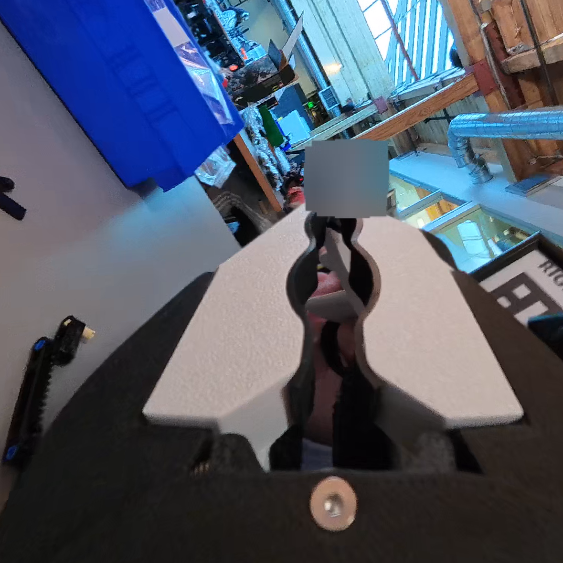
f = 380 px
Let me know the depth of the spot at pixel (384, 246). 10.0cm
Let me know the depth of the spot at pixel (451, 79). 440.7cm
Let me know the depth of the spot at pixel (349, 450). 19.6cm
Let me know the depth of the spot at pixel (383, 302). 8.4cm
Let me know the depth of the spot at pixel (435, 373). 6.9cm
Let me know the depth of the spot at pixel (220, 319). 8.5cm
